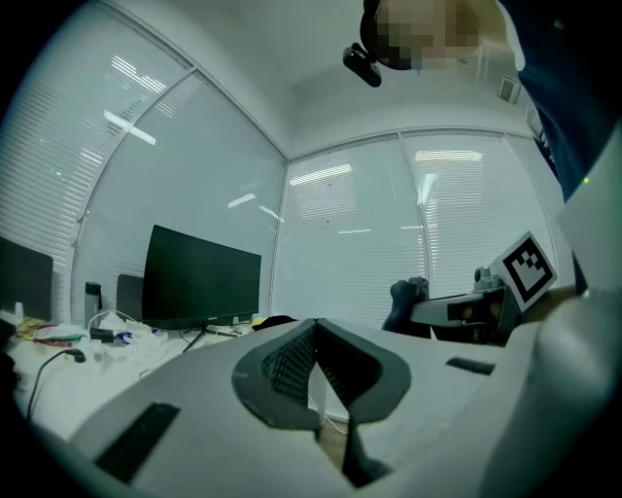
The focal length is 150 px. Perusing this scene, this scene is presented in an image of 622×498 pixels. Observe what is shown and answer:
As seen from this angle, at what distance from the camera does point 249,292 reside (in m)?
0.813

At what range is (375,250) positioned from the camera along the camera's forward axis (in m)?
0.964

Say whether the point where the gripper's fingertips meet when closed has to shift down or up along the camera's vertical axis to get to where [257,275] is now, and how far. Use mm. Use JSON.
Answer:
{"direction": "down", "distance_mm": 124}

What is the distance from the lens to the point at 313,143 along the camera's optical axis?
146.4 centimetres

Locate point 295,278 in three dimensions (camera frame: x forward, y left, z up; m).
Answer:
(1.175, 0.134, -0.252)

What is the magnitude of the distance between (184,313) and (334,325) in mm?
696

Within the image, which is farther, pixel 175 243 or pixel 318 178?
pixel 318 178

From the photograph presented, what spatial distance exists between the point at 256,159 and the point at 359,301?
1411mm

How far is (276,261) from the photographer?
4.260ft

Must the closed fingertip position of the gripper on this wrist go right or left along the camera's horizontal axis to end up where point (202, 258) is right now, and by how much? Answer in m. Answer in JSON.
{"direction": "left", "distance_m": 0.508}

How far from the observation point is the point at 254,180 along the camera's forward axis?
3.660 feet

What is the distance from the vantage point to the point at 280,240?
52.54 inches

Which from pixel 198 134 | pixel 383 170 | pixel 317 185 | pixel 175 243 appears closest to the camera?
pixel 175 243

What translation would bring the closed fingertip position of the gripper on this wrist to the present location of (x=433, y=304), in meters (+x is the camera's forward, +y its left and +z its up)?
(0.027, -0.134, -0.014)

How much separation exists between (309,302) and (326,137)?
1.689 metres

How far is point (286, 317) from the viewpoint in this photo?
95.8 cm

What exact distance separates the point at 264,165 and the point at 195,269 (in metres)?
1.103

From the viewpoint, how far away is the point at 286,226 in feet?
4.407

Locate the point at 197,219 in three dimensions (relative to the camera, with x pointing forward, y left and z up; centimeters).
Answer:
(71.6, 66.3, 16.5)

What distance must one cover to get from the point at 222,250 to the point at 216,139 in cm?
80.1

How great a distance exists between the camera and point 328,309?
100.3 centimetres

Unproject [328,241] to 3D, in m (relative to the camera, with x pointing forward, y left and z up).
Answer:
(1.126, -0.128, 0.047)

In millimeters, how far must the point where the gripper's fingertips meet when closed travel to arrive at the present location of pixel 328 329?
21

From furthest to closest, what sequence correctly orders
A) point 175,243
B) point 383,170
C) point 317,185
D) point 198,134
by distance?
point 317,185 > point 383,170 > point 198,134 > point 175,243

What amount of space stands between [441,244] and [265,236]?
4.352ft

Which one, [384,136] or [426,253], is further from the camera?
[384,136]
